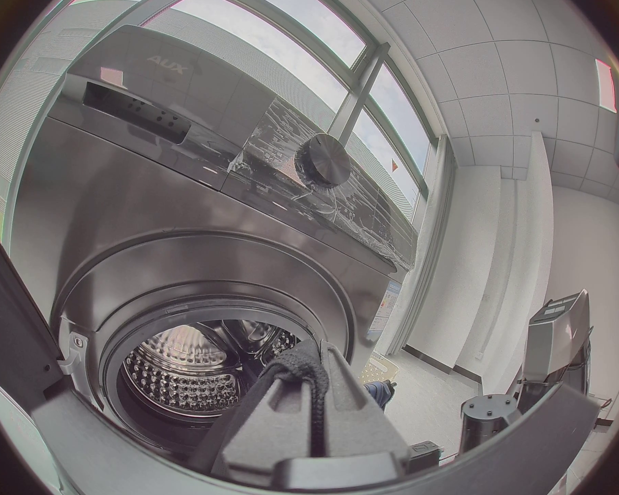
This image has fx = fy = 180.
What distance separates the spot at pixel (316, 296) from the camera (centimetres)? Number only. 22.5
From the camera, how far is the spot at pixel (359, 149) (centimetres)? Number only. 121.6
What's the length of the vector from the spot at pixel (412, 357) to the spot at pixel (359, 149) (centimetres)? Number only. 237.5
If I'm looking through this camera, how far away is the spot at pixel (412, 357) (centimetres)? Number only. 178.0
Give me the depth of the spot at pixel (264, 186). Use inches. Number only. 6.0
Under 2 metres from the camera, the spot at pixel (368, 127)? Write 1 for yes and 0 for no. 1
